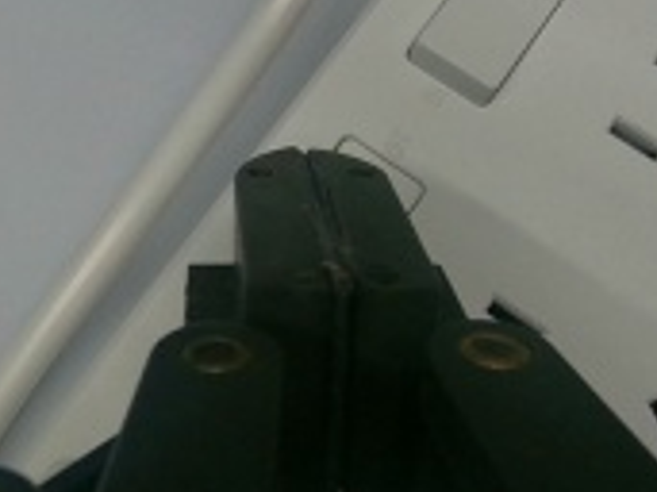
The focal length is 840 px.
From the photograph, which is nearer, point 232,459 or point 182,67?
point 232,459

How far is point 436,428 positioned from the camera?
73 millimetres

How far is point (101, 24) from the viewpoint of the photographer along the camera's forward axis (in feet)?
0.48

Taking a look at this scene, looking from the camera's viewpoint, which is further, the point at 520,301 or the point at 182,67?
the point at 182,67

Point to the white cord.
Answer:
(224,117)

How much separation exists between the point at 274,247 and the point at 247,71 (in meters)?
0.05

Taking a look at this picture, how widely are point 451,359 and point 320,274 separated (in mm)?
14

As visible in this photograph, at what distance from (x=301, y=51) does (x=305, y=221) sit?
0.07m

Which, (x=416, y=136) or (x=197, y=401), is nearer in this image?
(x=197, y=401)

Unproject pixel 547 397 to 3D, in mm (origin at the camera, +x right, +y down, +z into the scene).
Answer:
(17, 12, 70)

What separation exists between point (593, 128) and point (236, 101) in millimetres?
52

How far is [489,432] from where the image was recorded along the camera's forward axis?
0.07 m

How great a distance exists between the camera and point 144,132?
0.473ft

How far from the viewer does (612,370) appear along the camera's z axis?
0.375 feet

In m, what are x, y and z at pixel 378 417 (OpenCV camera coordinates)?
(0.004, 0.015, 0.079)

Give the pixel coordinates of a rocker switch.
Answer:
(401, 186)

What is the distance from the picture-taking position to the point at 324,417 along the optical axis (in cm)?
8.1

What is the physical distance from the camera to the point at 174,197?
5.05 inches

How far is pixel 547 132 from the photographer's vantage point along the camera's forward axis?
119 millimetres
